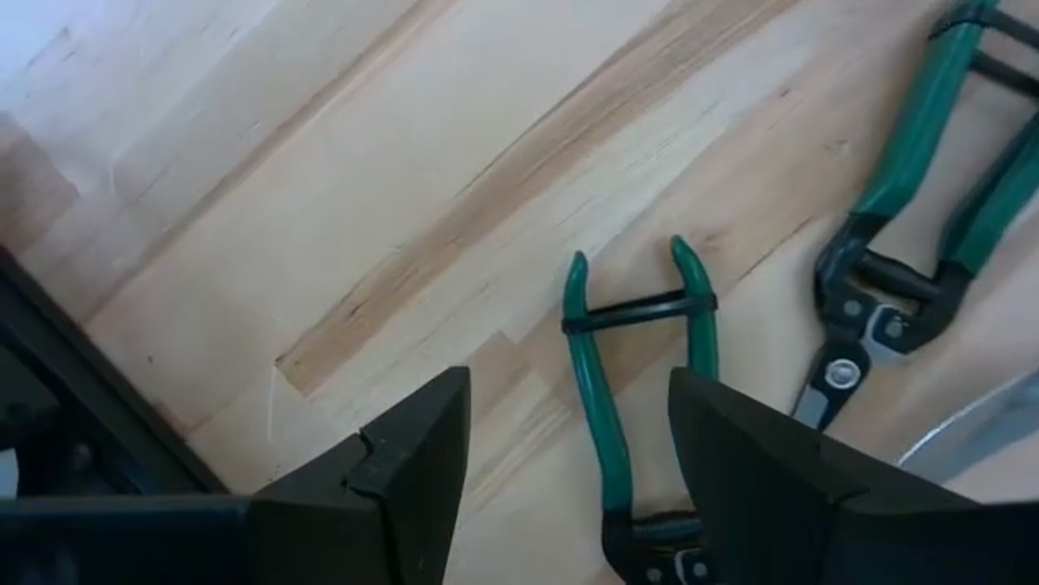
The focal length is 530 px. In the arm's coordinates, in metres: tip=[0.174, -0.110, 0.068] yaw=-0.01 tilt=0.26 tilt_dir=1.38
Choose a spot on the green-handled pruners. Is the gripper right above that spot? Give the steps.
Green-handled pruners: at (598, 407)
Where the gripper would land: (545, 334)
Gap right in the image: about 0.016 m
Gap up in the image: about -0.022 m
Image right, in the arm's axes = (cos(yaw), sin(yaw)) = (cos(-0.01), sin(-0.01)) = (1.000, -0.010)
Image up, in the arm's axes = (-sin(yaw), cos(yaw)) = (0.010, 1.000)
Move = gap right * image right + gap up * image up = 0.016 * (1.000, -0.010) + (-0.022) * (0.010, 1.000) = (0.016, -0.022) m
New position = tip + move = (0.174, -0.110) + (0.016, -0.022) = (0.190, -0.132) m
Length of the move = sqrt(0.016^2 + (-0.022)^2) = 0.027 m
Lined up (within 0.02 m)? 0.027 >= 0.02, so no
